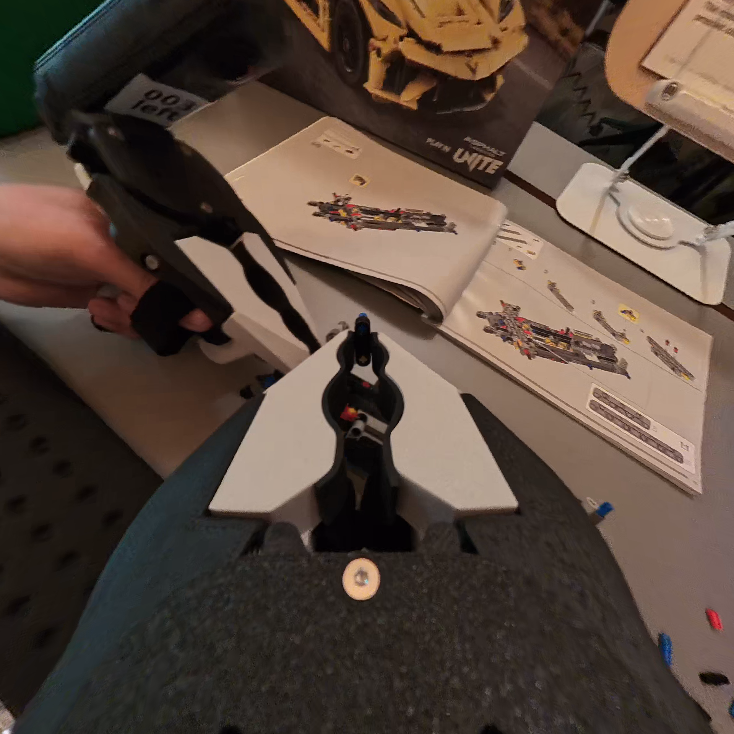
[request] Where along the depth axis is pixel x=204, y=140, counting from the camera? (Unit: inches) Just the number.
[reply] 13.5
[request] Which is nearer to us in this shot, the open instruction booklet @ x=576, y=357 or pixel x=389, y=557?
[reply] pixel x=389, y=557
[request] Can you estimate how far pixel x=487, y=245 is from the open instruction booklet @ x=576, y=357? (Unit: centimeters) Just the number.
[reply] 14.3
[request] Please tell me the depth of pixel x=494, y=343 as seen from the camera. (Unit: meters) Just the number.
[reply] 0.286
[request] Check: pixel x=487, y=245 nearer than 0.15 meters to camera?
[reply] no
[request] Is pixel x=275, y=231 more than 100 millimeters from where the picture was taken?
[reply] yes
